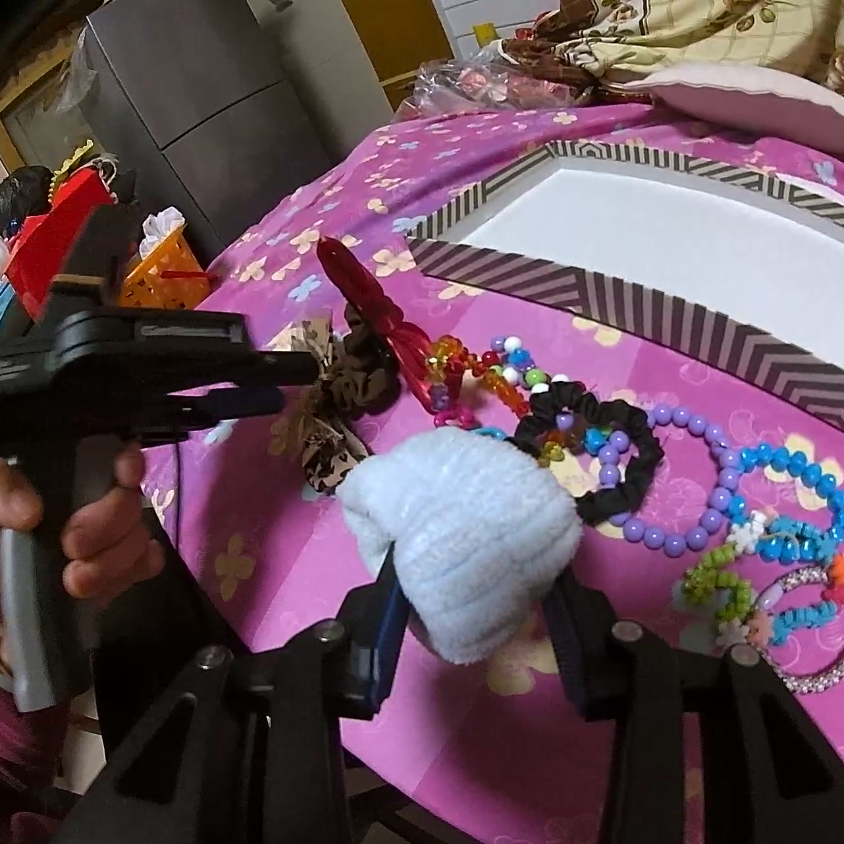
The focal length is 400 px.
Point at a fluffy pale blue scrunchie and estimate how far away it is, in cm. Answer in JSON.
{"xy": [480, 524], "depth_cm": 9.5}
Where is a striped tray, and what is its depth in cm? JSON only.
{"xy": [784, 369], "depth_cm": 14.4}
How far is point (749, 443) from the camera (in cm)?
15.5
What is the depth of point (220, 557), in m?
0.209
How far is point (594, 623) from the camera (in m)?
0.081
